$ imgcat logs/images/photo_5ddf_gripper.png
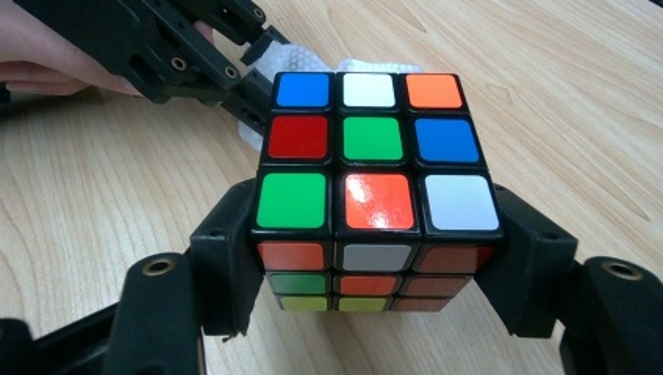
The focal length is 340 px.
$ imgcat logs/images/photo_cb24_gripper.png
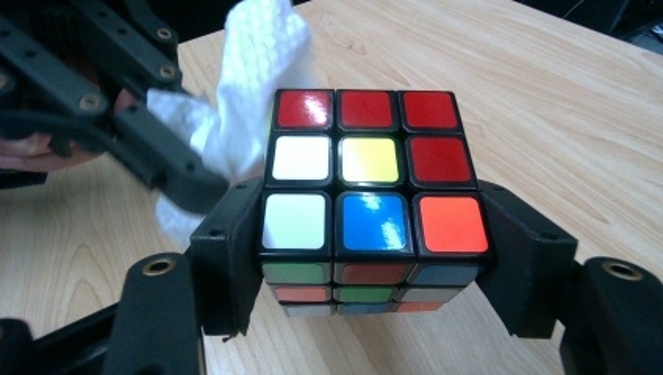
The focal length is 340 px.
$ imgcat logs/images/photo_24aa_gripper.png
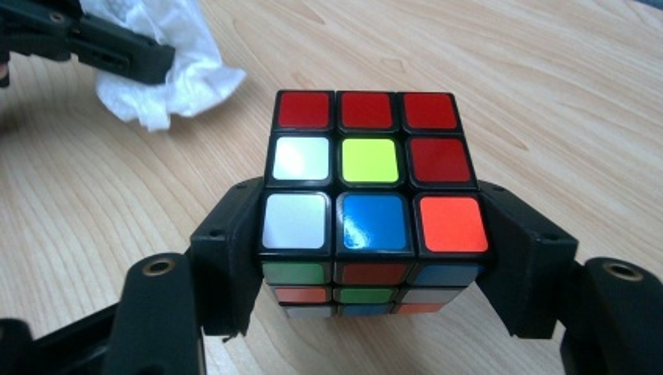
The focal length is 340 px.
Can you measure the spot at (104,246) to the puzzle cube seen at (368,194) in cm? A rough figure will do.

Roughly 16 cm.

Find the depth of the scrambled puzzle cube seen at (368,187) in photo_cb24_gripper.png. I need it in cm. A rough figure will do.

Its depth is about 8 cm.

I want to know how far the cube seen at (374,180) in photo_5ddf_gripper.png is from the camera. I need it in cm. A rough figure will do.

7 cm.

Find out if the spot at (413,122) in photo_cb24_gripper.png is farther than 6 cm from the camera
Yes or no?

Yes

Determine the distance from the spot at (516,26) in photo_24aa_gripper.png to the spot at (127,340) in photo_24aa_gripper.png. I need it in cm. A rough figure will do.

About 30 cm, straight-line.

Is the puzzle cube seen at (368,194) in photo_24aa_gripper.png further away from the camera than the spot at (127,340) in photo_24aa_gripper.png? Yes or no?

Yes

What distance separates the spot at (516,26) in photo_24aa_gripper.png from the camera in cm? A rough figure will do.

Its depth is about 26 cm.

